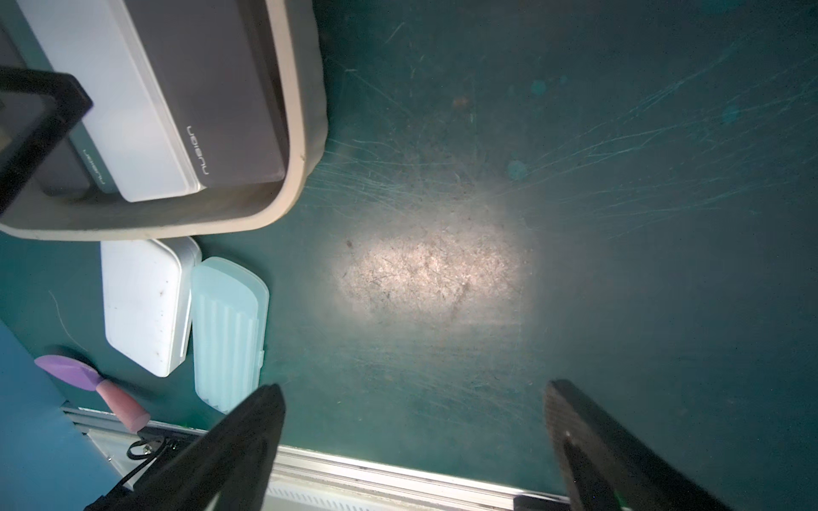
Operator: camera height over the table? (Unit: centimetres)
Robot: 20.0 centimeters.
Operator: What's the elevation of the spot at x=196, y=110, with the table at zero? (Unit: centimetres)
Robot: 5.6 centimeters.
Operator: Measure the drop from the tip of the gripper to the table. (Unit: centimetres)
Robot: 13.7 centimeters.
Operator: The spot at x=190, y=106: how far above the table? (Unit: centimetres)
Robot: 5.6 centimeters.
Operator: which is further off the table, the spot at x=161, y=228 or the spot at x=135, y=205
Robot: The spot at x=161, y=228.
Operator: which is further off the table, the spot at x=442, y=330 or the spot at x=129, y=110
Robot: The spot at x=129, y=110.
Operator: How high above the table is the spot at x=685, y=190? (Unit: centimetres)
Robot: 0.0 centimeters.
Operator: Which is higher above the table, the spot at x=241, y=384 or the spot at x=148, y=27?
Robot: The spot at x=148, y=27.
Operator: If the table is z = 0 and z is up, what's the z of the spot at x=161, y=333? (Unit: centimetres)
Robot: 3.0 centimeters.
